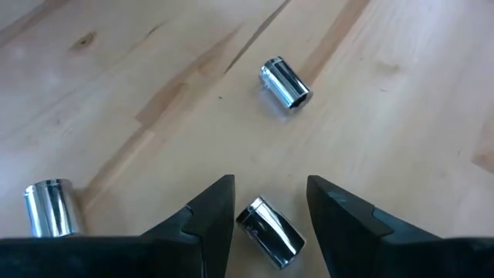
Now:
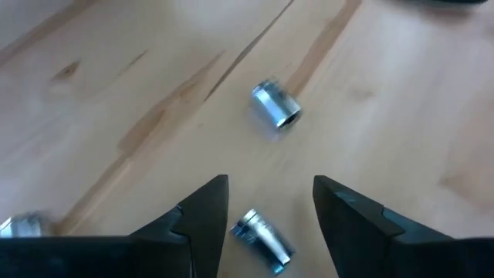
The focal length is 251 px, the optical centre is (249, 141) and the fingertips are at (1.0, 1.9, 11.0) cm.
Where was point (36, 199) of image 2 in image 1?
[57, 169]
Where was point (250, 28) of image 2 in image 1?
[267, 2]
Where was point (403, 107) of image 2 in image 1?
[432, 85]
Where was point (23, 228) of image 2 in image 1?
[46, 196]
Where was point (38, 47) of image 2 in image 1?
[53, 17]
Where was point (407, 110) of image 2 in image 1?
[436, 87]
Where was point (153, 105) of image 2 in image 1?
[170, 78]
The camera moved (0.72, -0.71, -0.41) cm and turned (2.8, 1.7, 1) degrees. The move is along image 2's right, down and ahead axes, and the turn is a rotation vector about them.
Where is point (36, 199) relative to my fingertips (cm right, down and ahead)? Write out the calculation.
Match in image 1: (57, 169)
Lens distortion: small
With the camera's turn undone = (57, 169) rotated by (-2.8, -1.7, -1) degrees = (44, 186)
Disparity in y = 186 - 199 = -13 px
Pixels from centre = 186 - 141 = 45 px
Depth = (focal length * move down - pixels from centre * move ahead) / disparity = (251 * (-0.71) - 45 * (-0.41)) / (-13) = (-178.21 - (-18.45)) / (-13) = -159.76 / (-13) = 12.3 cm
Right of the camera ~ -10.6 cm
Down from the camera ~ 2.9 cm
From the fingertips = (right, down, depth) - fingertips = (-10.6, 2.9, 12.3) - (1.0, 1.9, 11.0) = (-11.6, 1.0, 1.3) cm
If I closed now, would that point be between the fingertips? no
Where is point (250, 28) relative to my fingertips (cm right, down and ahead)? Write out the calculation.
Match in image 1: (267, 2)
Lens distortion: small, but there's too little parallax to triangulate reliably
Estimated depth ~ 17.1 cm
Right of the camera = (x - centre x) * depth / focal length = (250 - 249) * 17.1 / 251 = 0.1 cm
Down from the camera = (y - centre y) * depth / focal length = (28 - 141) * 17.1 / 251 = -7.7 cm
From the fingertips = (right, down, depth) - fingertips = (0.1, -7.7, 17.1) - (1.0, 1.9, 11.0) = (-0.9, -9.6, 6.1) cm
If I closed now, would that point be between the fingertips? no
